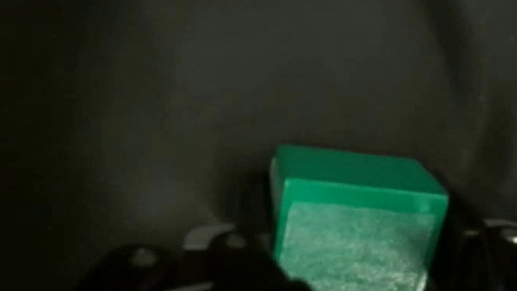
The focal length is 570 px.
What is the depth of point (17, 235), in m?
0.14
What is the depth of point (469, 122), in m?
0.18
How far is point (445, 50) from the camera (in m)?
0.17
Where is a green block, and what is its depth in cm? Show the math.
Pixel: (359, 202)
Opposite edges: (276, 227), (435, 246)
Size in pixels = √((435 − 276)² + (246 − 227)²) = 160 px
True size ≈ 4.2 cm
Distance = focal length × true size / size in pixels = 570 × 4.2 / 160 = 15.0 cm
